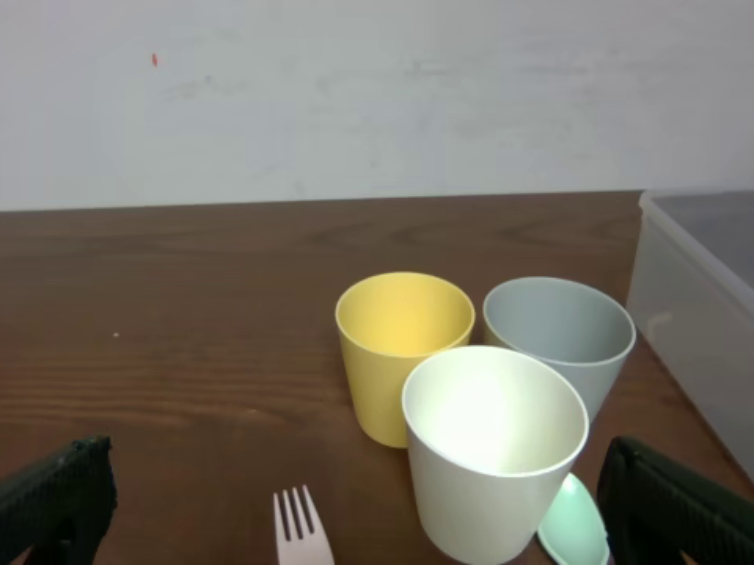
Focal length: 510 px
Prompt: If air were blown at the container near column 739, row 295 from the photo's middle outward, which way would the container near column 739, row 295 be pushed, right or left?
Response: right

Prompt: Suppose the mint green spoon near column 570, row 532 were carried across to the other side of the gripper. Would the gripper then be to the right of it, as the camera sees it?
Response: yes

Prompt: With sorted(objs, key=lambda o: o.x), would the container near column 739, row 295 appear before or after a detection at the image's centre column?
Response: after

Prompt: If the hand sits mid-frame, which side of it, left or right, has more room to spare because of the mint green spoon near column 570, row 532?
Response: left

